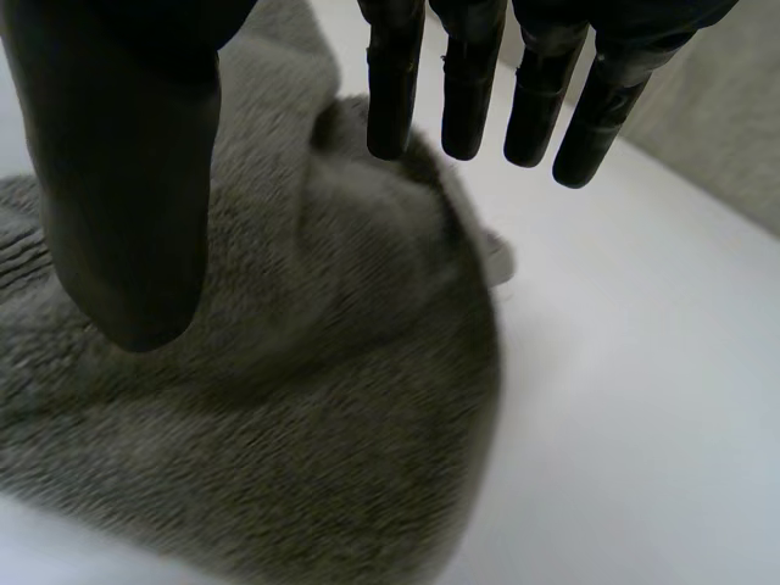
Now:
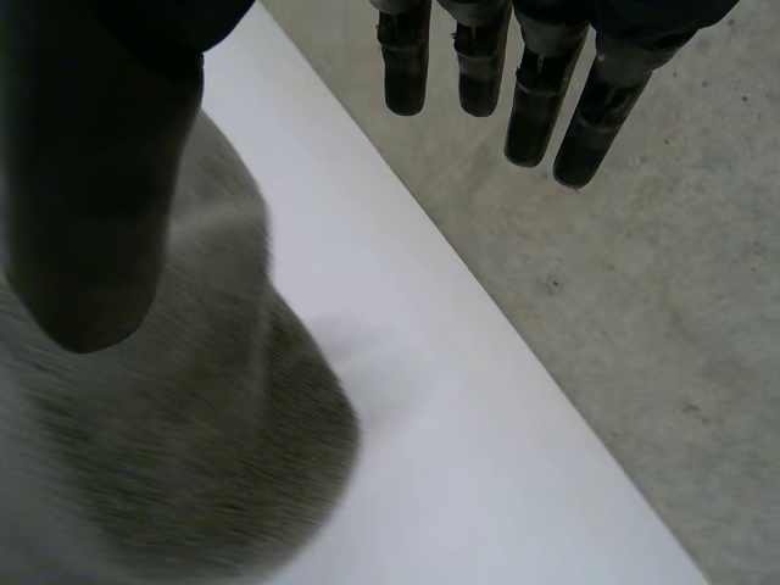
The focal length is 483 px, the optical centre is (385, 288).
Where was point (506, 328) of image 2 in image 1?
[771, 241]
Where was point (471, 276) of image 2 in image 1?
[709, 197]
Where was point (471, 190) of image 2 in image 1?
[687, 109]
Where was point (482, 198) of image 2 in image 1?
[703, 112]
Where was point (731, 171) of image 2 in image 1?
out of view
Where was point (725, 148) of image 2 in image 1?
out of view
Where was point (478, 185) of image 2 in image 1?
[695, 101]
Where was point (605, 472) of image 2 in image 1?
out of view
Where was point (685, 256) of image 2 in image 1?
out of view
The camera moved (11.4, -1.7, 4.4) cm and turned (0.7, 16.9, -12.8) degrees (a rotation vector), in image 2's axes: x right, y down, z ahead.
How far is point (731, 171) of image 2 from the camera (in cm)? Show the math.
Match in image 1: out of view, so can't triangulate
Depth by eye ≈ 49.1 cm
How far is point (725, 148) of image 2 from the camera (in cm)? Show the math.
Match in image 1: out of view, so can't triangulate
Depth by eye ≈ 49.2 cm
